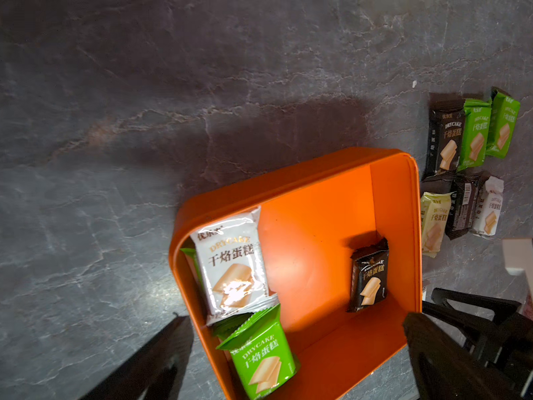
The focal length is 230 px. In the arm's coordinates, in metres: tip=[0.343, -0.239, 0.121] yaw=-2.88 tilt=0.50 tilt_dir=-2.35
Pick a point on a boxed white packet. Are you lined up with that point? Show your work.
Boxed white packet: at (233, 267)
Going straight down, the gripper lands at: (255, 252)
Offset right in the image ~ -0.016 m
Offset up in the image ~ -0.008 m
Image right, in the arm's axes = (cos(yaw), sin(yaw)) = (cos(-2.88), sin(-2.88)) = (-0.966, -0.259)
Image up, in the arm's axes = (-sin(yaw), cos(yaw)) = (0.259, -0.966)
Move = offset right * image right + offset up * image up = -0.016 * (-0.966, -0.259) + (-0.008) * (0.259, -0.966) = (0.013, 0.012) m
Target = tip + move = (0.343, -0.239) + (0.013, 0.012) = (0.356, -0.227) m
Length of the move = sqrt(0.013**2 + 0.012**2) = 0.018 m
Lined up (within 0.02 m)? 0.018 < 0.02, so yes
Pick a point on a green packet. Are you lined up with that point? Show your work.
Green packet: at (262, 357)
Going straight down, the gripper lands at: (255, 252)
Offset right in the image ~ 0.002 m
Offset up in the image ~ -0.089 m
Image right, in the arm's axes = (cos(yaw), sin(yaw)) = (cos(-2.88), sin(-2.88)) = (-0.966, -0.259)
Image up, in the arm's axes = (-sin(yaw), cos(yaw)) = (0.259, -0.966)
Move = offset right * image right + offset up * image up = 0.002 * (-0.966, -0.259) + (-0.089) * (0.259, -0.966) = (-0.025, 0.085) m
Target = tip + move = (0.343, -0.239) + (-0.025, 0.085) = (0.318, -0.154) m
Length of the move = sqrt((-0.025)**2 + 0.085**2) = 0.089 m
Lined up (within 0.02 m)? 0.089 >= 0.02, so no
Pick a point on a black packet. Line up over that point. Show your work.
Black packet: at (369, 277)
Going straight down, the gripper lands at: (255, 252)
Offset right in the image ~ 0.124 m
Offset up in the image ~ -0.059 m
Image right, in the arm's axes = (cos(yaw), sin(yaw)) = (cos(-2.88), sin(-2.88)) = (-0.966, -0.259)
Image up, in the arm's axes = (-sin(yaw), cos(yaw)) = (0.259, -0.966)
Move = offset right * image right + offset up * image up = 0.124 * (-0.966, -0.259) + (-0.059) * (0.259, -0.966) = (-0.135, 0.025) m
Target = tip + move = (0.343, -0.239) + (-0.135, 0.025) = (0.208, -0.214) m
Length of the move = sqrt((-0.135)**2 + 0.025**2) = 0.137 m
Lined up to begin with (within 0.02 m)? 0.137 >= 0.02, so no
